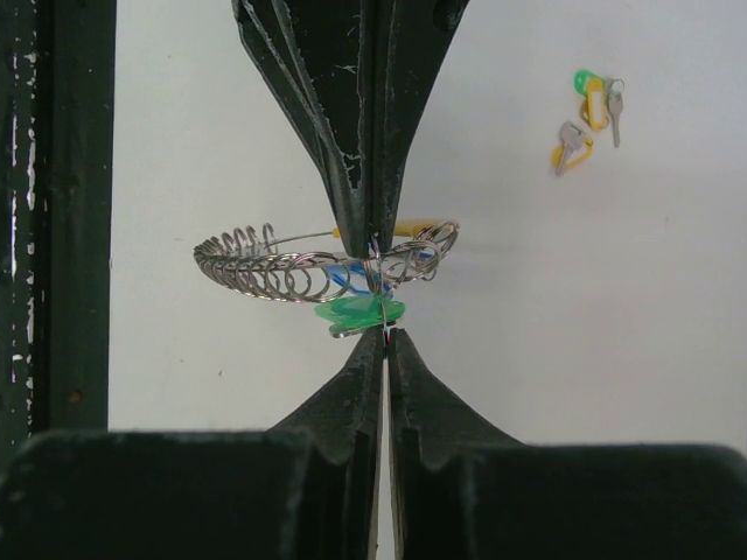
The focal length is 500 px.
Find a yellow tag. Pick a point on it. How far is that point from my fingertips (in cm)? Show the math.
Where the fingertips would meet: pixel (384, 338), depth ≈ 14.9 cm
Yellow tag: pixel (594, 113), depth ≈ 47.9 cm
Ahead = object depth - fingertip depth = 47.9 - 14.9 = 33.0 cm
Right of the fingertips ≈ 19.7 cm
Down from the fingertips ≈ -17.7 cm
Total distance = √(ahead² + right² + down²) = √(33.0² + 19.7² + (-17.7)²) = 42.3 cm
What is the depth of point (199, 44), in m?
0.331
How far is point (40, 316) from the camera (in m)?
0.303
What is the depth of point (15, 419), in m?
0.296
